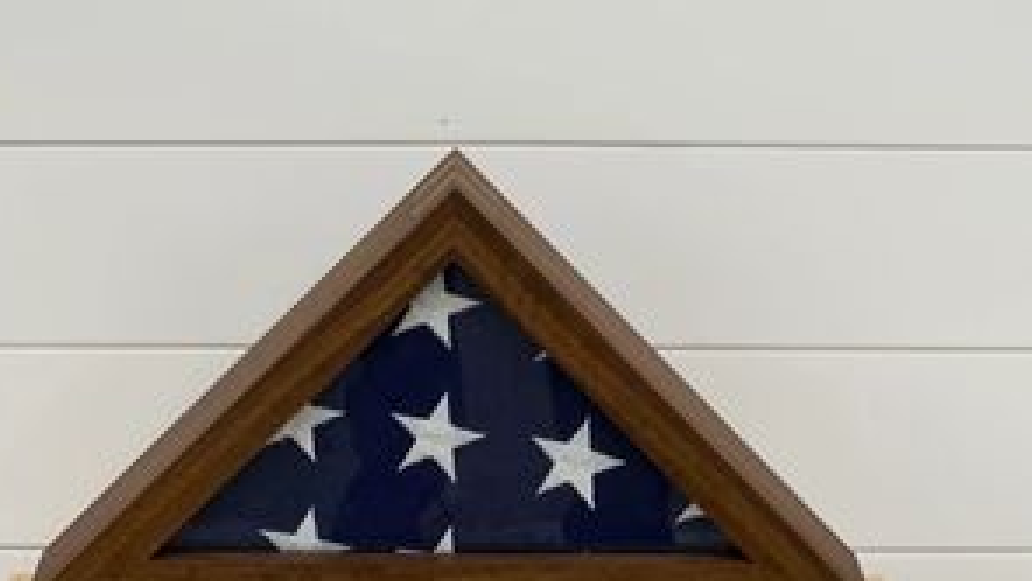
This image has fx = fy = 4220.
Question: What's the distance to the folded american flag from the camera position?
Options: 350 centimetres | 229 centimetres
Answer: 229 centimetres

